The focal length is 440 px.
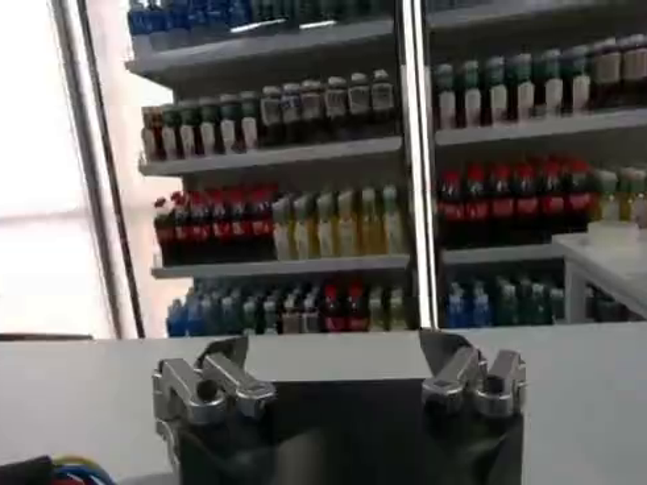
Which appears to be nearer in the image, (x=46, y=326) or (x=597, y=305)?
(x=597, y=305)

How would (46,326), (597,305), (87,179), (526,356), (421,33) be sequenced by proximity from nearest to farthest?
(526,356)
(421,33)
(597,305)
(87,179)
(46,326)

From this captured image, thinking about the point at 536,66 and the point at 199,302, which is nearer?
the point at 536,66

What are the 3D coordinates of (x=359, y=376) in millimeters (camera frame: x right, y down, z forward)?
(42, 157, 511)

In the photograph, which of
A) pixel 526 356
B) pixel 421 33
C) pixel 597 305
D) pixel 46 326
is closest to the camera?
pixel 526 356

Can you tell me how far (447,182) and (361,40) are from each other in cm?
51.3

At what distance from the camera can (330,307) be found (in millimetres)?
1416

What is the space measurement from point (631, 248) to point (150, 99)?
200.8cm

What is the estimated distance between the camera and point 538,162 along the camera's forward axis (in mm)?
1381

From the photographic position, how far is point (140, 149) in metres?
2.145

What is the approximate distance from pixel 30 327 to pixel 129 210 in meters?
1.010

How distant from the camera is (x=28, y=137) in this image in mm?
2286

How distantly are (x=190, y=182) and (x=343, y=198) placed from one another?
0.746 metres

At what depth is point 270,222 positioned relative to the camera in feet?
4.737

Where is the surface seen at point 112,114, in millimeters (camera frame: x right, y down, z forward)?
(-1038, -630, 2149)

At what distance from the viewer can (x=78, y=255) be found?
235.0cm

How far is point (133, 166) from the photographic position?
85.49 inches

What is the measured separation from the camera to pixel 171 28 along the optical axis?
4.752 feet

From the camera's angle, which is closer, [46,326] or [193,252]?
[193,252]

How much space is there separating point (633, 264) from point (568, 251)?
180 millimetres

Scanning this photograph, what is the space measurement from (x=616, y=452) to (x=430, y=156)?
3.056 ft

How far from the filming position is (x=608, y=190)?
122.5 cm

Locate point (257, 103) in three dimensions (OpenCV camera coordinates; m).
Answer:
(-0.216, -0.453, 1.435)
